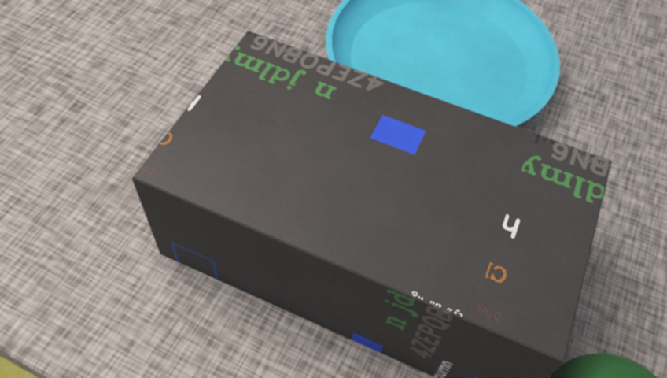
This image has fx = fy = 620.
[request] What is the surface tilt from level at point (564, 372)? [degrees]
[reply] Around 67°
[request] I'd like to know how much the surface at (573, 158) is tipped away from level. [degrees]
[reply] Around 0°
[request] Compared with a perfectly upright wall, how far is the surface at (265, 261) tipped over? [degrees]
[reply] Around 0°
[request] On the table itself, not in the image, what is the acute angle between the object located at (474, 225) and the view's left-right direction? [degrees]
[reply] Around 24°
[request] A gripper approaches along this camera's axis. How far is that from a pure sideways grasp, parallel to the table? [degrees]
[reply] Around 56°
